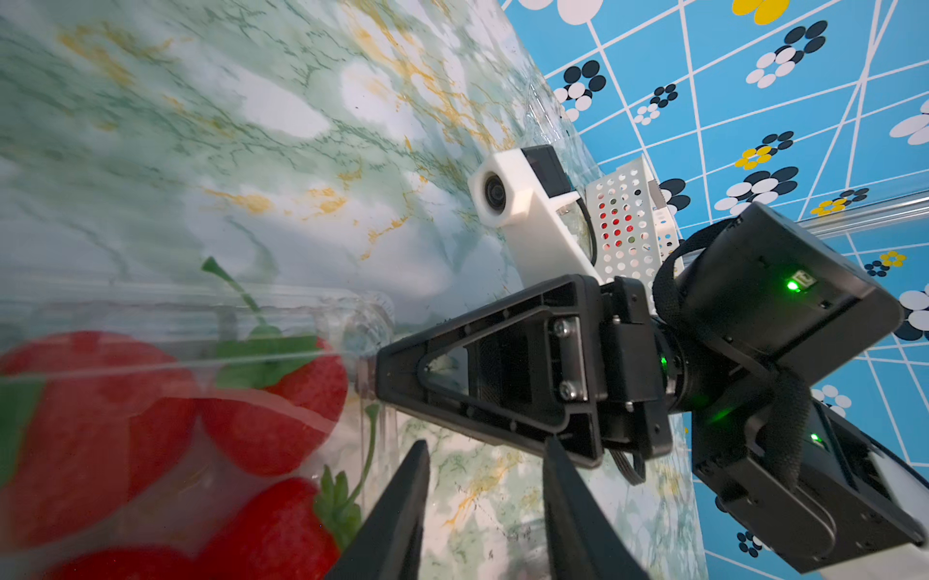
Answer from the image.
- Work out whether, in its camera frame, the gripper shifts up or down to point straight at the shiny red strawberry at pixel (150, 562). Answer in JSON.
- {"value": "down"}
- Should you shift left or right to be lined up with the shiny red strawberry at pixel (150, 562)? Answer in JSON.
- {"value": "left"}
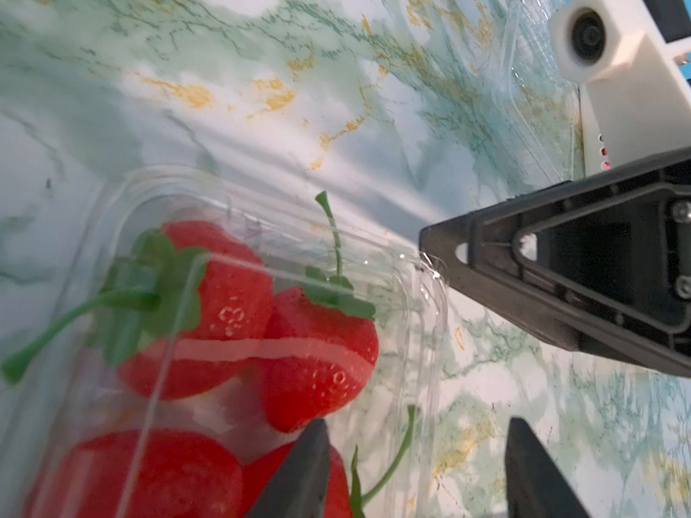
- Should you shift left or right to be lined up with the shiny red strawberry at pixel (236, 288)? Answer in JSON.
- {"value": "left"}
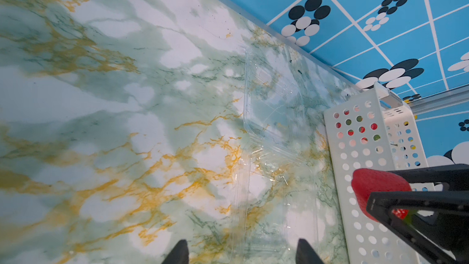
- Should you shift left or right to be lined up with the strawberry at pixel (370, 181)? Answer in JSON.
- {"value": "right"}
